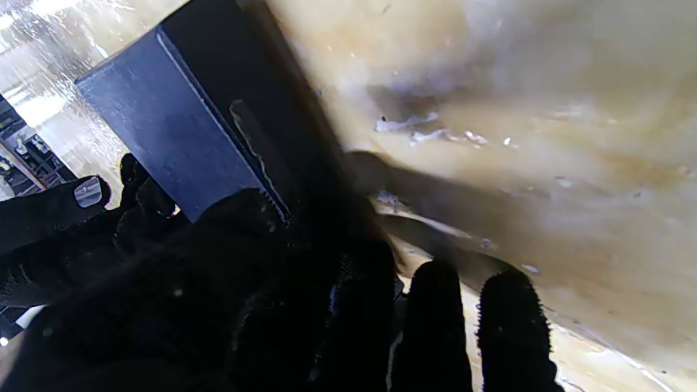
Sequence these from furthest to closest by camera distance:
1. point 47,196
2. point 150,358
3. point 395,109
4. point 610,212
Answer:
point 47,196 > point 395,109 > point 610,212 > point 150,358

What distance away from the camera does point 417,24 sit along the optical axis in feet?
0.344

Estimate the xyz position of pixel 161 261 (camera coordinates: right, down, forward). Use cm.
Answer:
(-3.3, 1.2, 7.4)

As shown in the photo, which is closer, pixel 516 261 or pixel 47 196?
pixel 516 261

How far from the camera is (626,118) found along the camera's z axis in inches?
3.54

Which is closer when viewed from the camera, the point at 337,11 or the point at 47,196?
the point at 337,11

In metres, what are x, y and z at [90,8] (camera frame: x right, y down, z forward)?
(-0.131, -0.095, 0.216)

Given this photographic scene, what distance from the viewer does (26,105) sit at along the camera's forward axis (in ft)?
1.878

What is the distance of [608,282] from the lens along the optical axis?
12.0 centimetres

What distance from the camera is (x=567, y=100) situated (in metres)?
0.095

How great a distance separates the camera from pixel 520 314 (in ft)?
0.411

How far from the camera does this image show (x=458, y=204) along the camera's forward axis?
0.137m

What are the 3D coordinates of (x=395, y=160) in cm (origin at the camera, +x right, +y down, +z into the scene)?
(1.4, -1.1, 14.2)

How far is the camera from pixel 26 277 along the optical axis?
0.229 meters

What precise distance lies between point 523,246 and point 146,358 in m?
0.108

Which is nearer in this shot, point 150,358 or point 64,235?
point 150,358

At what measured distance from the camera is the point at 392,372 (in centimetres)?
11.8

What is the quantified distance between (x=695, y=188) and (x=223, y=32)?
0.377 ft

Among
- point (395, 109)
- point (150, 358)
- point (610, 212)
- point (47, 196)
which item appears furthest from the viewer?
point (47, 196)

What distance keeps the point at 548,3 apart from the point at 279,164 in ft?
0.275

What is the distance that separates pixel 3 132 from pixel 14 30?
3065 mm

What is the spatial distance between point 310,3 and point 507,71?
0.182 ft

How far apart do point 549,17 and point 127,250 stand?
23.6 cm
